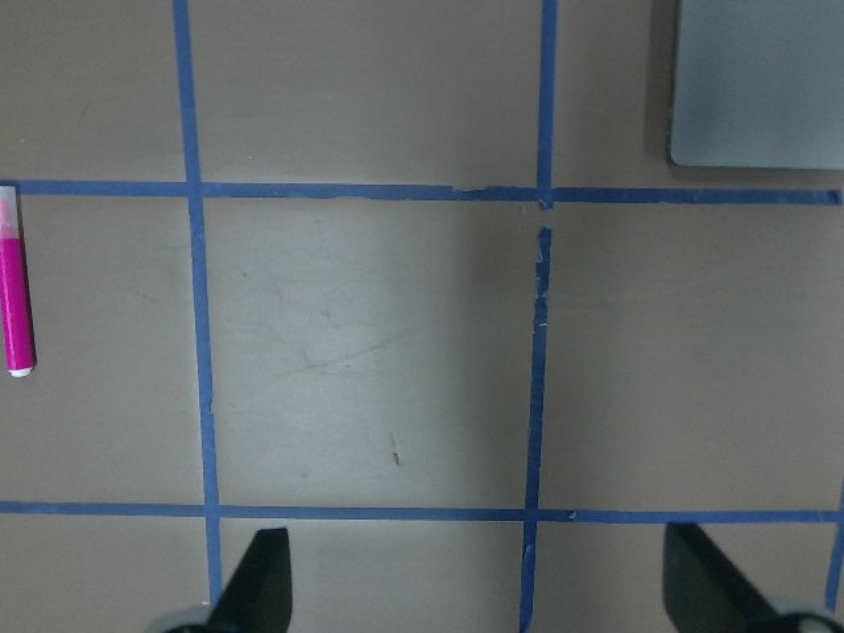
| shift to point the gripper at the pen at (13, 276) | 29.8 centimetres left, then 5.9 centimetres up |
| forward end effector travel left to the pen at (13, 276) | 26.9 centimetres |
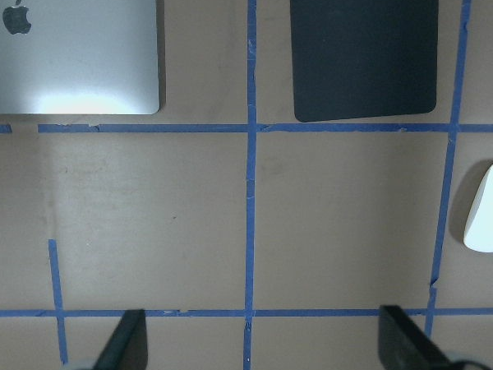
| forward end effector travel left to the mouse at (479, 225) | 30.3 centimetres |
